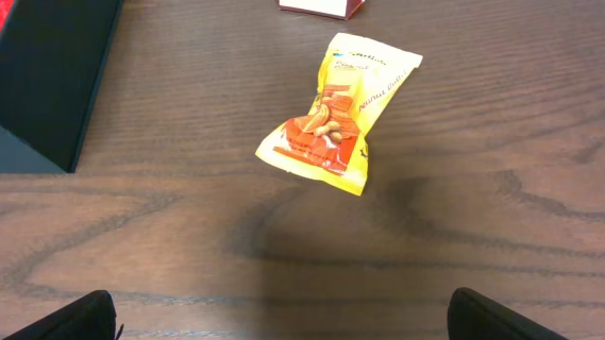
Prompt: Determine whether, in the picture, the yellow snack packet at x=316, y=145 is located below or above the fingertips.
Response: above

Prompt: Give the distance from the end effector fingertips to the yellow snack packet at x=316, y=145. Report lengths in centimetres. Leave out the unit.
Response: 12.0

